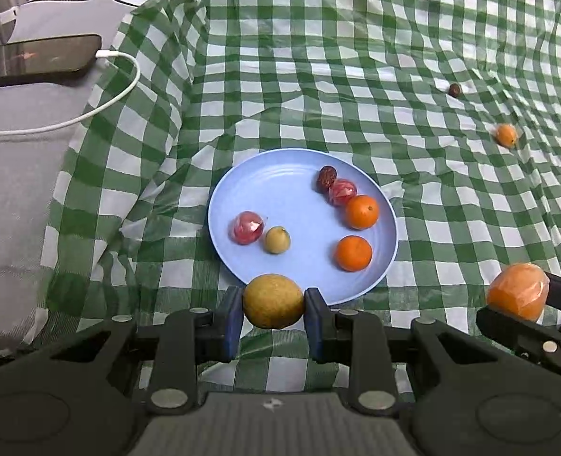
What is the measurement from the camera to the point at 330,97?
0.517 m

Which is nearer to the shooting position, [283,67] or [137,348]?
[137,348]

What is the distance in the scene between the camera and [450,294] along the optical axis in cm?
34.5

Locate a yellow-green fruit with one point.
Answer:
[274, 300]

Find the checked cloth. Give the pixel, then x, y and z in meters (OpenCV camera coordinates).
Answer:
[381,36], at (0.198, -0.369, 0.593)

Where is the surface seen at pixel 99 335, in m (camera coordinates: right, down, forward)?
(-0.049, 0.030, 0.084)

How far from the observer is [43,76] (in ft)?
0.813

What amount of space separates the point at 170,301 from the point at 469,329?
301mm

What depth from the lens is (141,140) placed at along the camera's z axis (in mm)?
332

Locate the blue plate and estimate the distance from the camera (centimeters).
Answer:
(238, 188), 38.8 centimeters

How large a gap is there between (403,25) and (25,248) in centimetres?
69.9

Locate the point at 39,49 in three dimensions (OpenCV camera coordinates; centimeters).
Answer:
(-24.7, -17.9, 26.3)

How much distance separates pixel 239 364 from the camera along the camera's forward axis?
0.928 feet

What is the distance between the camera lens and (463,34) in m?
0.608

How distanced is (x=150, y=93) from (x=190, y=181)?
0.112m

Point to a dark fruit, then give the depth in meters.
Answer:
(454, 89), 0.559 meters

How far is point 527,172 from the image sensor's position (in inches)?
18.90

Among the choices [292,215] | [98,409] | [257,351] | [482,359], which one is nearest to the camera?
[98,409]

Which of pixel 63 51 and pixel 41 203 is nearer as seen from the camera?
pixel 41 203

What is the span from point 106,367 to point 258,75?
1.802 feet

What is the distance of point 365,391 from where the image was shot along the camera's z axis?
6.3 centimetres
